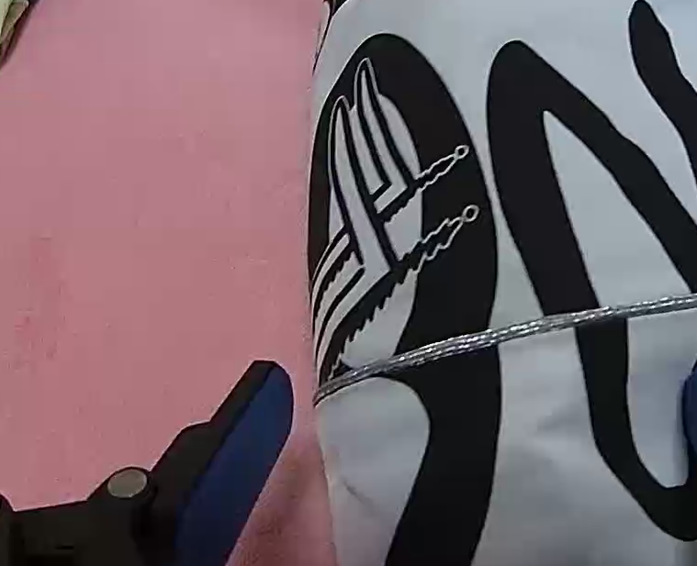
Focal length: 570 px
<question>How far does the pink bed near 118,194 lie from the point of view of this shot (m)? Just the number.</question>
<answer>0.187</answer>
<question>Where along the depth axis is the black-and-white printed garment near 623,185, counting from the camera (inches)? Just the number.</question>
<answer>4.1</answer>
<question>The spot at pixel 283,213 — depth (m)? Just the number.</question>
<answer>0.181</answer>
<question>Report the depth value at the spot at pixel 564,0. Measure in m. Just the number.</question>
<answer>0.123</answer>
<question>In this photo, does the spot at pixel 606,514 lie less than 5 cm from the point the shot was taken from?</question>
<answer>no</answer>
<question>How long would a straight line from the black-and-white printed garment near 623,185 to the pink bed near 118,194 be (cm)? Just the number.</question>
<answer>16.2</answer>
